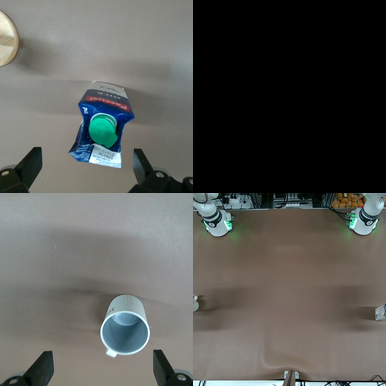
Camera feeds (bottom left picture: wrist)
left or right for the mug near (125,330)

right

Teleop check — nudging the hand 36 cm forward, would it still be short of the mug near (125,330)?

no

